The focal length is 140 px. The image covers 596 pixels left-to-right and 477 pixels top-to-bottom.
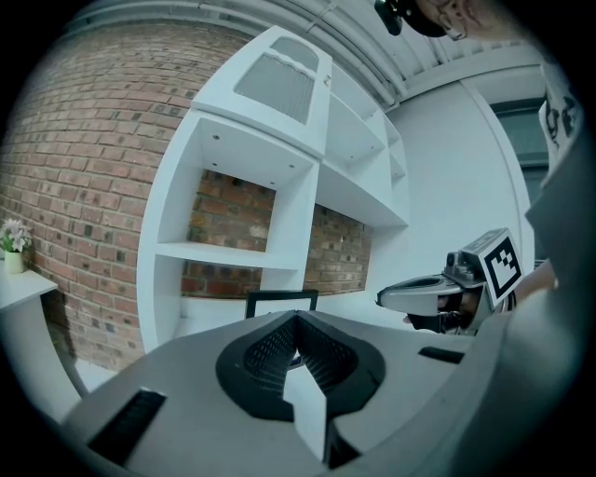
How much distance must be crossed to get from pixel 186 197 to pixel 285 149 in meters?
0.25

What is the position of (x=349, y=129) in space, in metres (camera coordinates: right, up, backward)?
(0.225, 0.473, -0.505)

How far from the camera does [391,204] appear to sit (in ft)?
1.77

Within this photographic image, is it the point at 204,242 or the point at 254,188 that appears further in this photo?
the point at 254,188

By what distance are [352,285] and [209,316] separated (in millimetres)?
853

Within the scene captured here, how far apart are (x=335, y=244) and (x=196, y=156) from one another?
29.45 inches

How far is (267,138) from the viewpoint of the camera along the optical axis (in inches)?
9.63

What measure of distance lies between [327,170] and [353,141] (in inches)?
15.86

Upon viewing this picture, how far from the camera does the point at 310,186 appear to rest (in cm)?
30.7

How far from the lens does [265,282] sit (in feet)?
1.39

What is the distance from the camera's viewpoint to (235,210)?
50.5 cm

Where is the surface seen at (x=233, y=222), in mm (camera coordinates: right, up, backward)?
(-244, 61, -503)

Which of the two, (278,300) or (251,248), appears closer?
(278,300)

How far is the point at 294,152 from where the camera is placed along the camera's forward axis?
0.28m

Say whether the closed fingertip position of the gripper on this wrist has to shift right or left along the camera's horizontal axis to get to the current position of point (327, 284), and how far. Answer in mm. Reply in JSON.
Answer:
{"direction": "right", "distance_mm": 159}

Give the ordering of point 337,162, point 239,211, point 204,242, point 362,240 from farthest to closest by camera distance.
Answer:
1. point 362,240
2. point 337,162
3. point 239,211
4. point 204,242

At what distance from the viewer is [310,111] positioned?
11.21 inches

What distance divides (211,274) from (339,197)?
56.0cm

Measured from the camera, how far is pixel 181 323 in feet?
0.98

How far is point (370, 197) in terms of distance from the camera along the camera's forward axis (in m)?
0.46

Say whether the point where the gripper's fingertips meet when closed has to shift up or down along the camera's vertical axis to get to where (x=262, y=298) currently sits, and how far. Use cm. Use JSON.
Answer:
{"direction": "down", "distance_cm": 5.2}

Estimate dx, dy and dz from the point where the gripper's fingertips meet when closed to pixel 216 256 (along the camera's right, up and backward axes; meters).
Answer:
(-0.138, 0.024, -0.095)

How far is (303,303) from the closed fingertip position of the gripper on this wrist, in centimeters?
18.8

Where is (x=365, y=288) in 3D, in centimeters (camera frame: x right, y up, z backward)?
(45.2, -33.6, -86.4)

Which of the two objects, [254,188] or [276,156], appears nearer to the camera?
[276,156]

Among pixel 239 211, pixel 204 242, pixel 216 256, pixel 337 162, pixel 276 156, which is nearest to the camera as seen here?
pixel 216 256

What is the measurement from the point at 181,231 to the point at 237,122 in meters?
0.27
